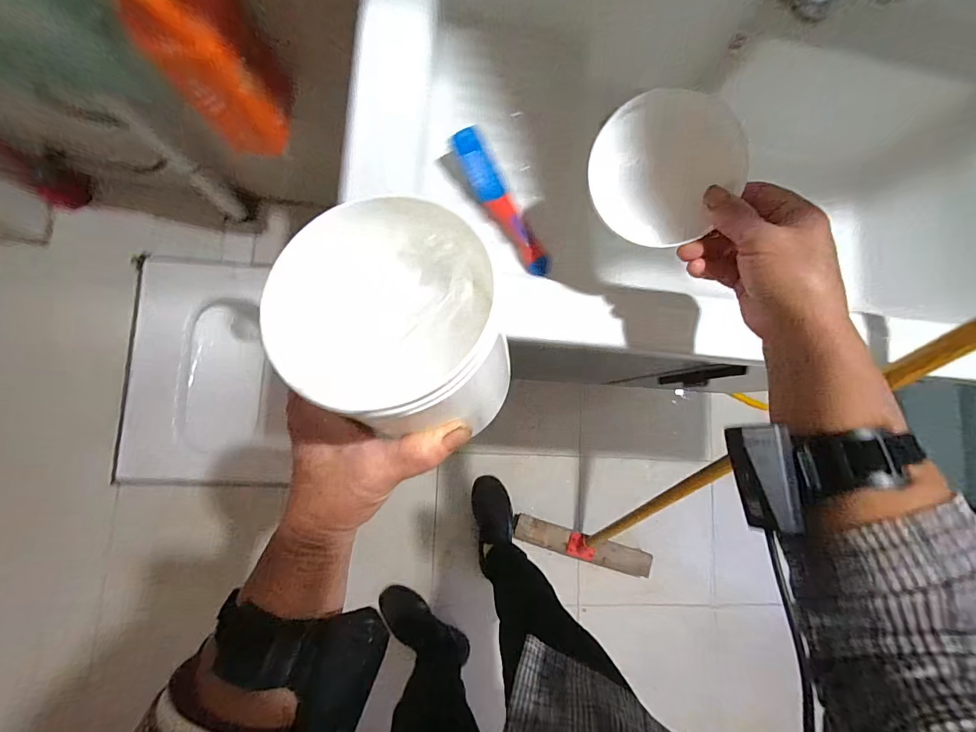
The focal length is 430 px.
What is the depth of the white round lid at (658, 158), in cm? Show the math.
Edge pixels: (587, 168), (749, 168)
Actual size ≈ 12.7 cm
Apparent size = 749 − 587 = 162 px
Distance from the camera = focal length × actual size / apparent size = 430 × 12.7 / 162 = 33.7 cm
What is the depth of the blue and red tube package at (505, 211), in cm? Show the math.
Edge pixels: (458, 131), (537, 276)
Actual size ≈ 16.9 cm
Apparent size = √((537 − 458)² + (276 − 131)²) = 165 px
Distance from the camera = focal length × actual size / apparent size = 430 × 16.9 / 165 = 44.0 cm
